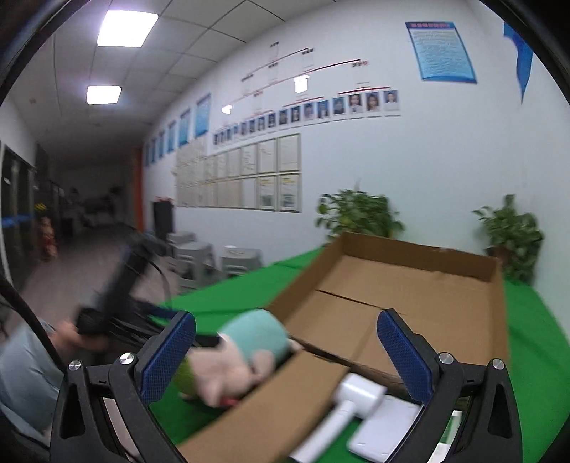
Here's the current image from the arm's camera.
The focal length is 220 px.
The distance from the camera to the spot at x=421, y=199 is 116.1 cm.
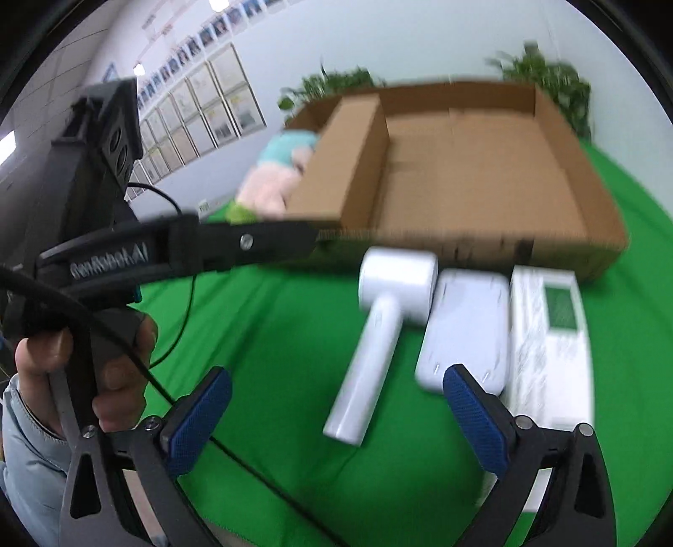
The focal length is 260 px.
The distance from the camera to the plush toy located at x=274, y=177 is 27.9 cm.
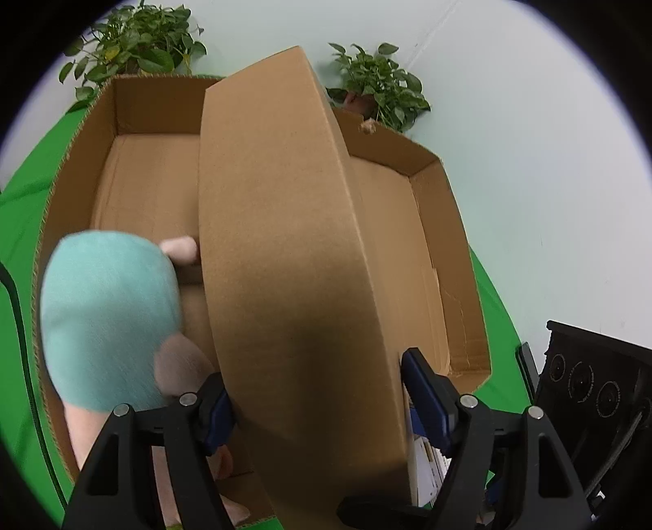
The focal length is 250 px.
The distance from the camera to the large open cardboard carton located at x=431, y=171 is 36.8 cm.
